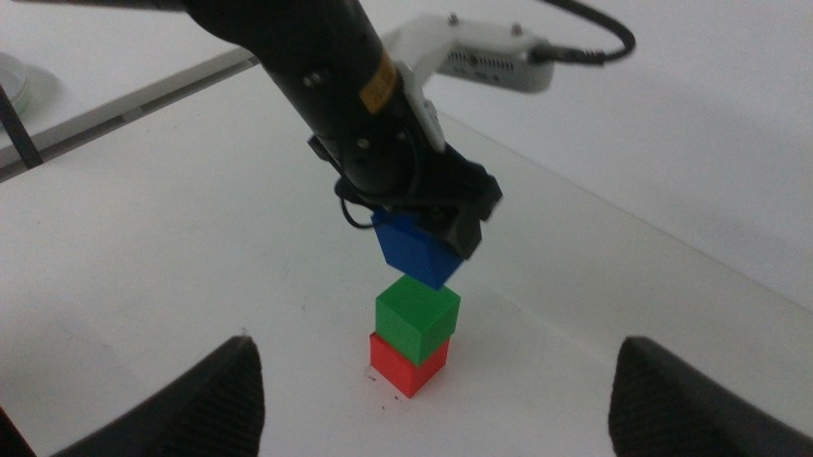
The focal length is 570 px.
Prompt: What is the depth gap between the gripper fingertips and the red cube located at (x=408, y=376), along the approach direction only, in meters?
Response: About 0.317 m.

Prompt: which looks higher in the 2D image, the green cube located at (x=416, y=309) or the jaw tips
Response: The green cube located at (x=416, y=309).

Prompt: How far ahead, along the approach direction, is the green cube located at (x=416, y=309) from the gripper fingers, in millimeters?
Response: About 307 mm.

